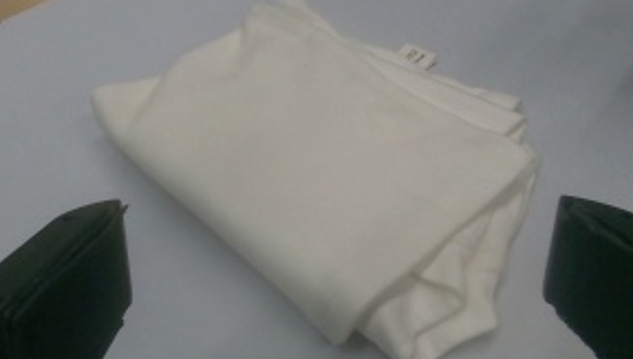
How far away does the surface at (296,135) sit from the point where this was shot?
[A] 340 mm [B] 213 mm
B
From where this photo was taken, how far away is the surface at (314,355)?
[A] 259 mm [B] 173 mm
B
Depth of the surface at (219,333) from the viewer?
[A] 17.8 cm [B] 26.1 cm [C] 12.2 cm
A
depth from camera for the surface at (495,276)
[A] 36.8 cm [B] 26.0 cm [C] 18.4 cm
C
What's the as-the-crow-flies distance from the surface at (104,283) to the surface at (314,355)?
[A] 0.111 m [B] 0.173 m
A
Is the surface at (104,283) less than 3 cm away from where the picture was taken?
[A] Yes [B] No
B
